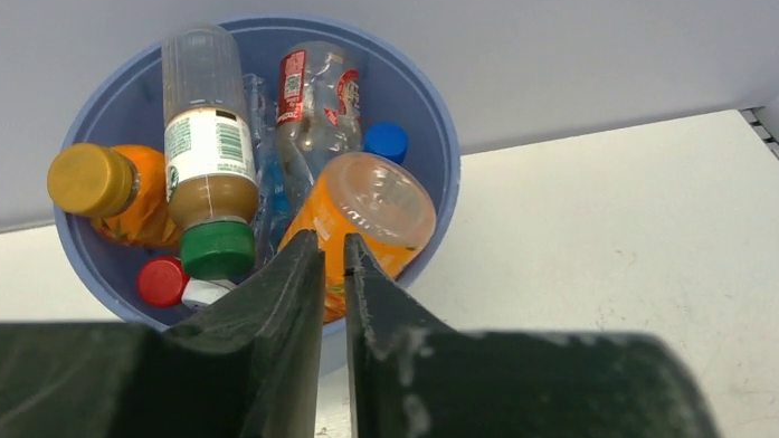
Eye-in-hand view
1. Does the bottle seen at (209, 160) fit in 0.95 inches of space side to side? Answer yes or no.
No
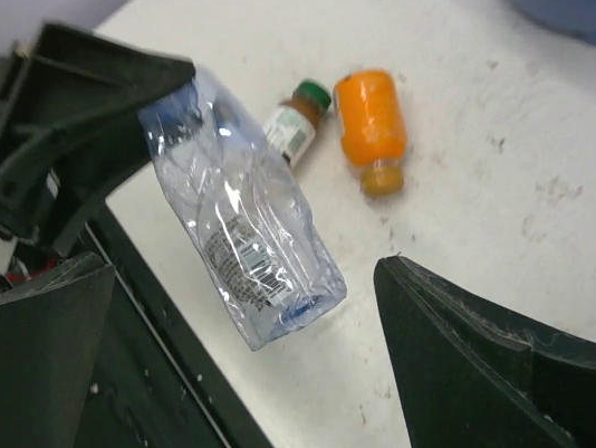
2. Does the orange-labelled bottle seen at (374, 141) fit in 5 inches of space side to side? Answer yes or no.
Yes
